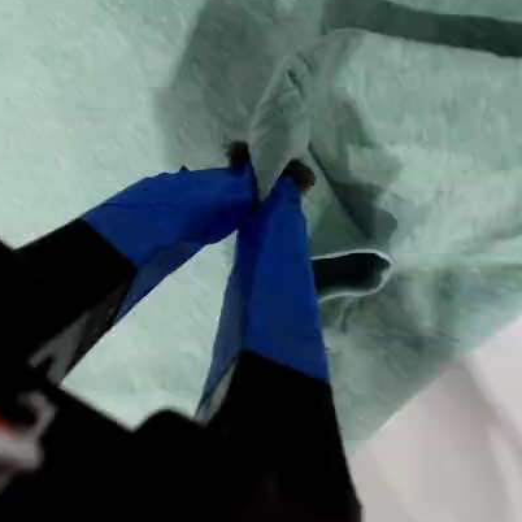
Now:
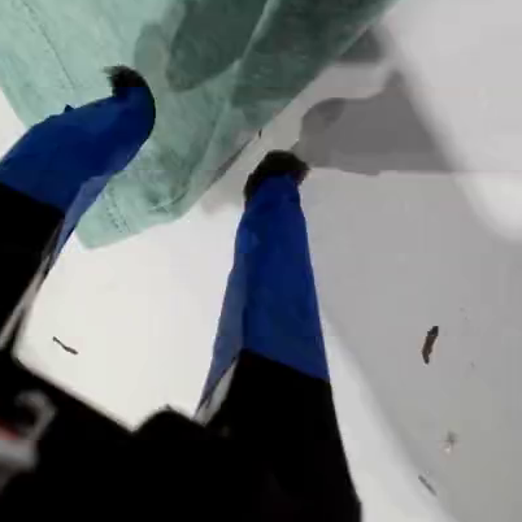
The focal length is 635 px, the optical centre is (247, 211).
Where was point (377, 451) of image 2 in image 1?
out of view
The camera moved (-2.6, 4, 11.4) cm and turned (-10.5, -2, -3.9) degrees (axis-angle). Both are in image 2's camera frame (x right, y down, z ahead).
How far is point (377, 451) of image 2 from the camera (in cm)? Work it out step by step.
Same point in image 1: out of view, so can't triangulate
Depth ≈ 18.3 cm
